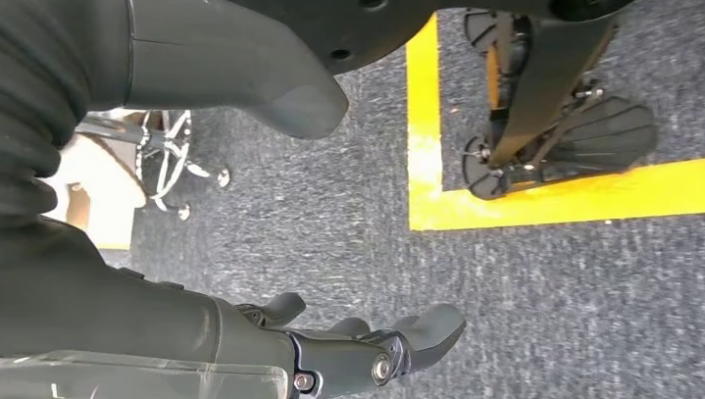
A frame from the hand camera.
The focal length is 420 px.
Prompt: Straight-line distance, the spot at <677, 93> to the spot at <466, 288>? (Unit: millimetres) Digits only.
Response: 335

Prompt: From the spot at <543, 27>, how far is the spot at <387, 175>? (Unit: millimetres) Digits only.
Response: 464

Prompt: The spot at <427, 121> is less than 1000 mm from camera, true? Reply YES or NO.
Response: YES

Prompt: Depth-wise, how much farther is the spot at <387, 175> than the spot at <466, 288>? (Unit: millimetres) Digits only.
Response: 115

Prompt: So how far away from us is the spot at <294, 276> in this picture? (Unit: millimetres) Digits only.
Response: 824

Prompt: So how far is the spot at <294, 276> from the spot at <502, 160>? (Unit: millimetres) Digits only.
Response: 477

